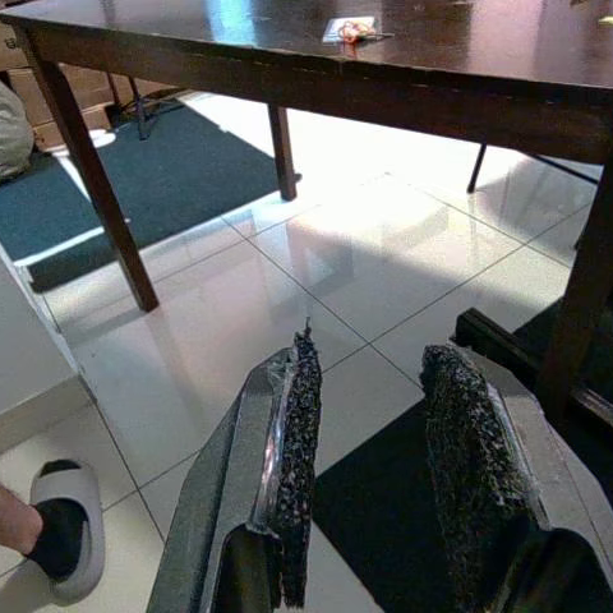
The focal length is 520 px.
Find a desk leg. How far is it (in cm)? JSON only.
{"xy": [55, 86], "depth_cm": 89.8}
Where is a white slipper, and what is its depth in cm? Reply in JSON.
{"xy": [74, 484], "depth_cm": 89.7}
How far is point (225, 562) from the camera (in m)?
0.065
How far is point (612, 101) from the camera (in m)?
0.419
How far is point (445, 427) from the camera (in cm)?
9.2
